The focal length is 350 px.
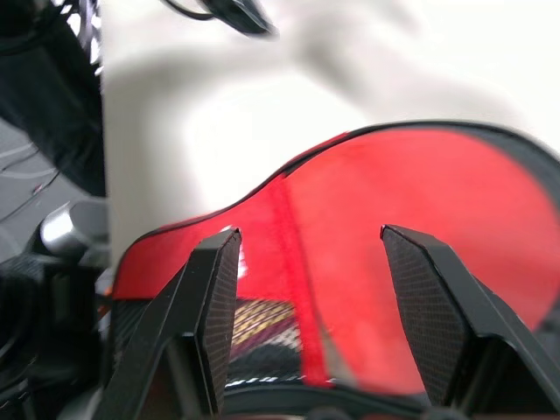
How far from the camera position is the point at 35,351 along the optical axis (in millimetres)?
327

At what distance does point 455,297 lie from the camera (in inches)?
2.53

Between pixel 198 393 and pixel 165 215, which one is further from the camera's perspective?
pixel 165 215

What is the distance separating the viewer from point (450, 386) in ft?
0.216

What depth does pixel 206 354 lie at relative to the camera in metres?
0.064

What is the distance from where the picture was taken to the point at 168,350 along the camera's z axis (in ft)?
0.192

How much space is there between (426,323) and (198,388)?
50mm

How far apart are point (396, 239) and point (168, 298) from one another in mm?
62

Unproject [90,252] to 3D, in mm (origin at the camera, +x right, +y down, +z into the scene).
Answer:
(-239, 54, 441)

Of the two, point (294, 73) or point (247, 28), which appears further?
point (294, 73)

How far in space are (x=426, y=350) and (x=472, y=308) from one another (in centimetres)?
1.8

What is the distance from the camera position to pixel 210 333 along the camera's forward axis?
0.216ft

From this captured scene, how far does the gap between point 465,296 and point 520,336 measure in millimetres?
10

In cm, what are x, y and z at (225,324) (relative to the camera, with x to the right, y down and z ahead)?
(-1.1, 2.6, 7.7)

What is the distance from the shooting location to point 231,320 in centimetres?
8.5

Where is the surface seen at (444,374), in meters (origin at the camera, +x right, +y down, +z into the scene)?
(0.033, 0.032, 0.067)

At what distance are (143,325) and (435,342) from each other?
0.058 metres

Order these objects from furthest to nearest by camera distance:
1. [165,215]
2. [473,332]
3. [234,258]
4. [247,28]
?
[165,215], [247,28], [234,258], [473,332]

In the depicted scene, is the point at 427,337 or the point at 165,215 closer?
the point at 427,337

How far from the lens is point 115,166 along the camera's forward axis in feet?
0.983

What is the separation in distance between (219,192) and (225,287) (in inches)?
7.32

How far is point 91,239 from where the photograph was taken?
44.4cm

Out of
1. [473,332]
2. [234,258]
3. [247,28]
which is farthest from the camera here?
[247,28]
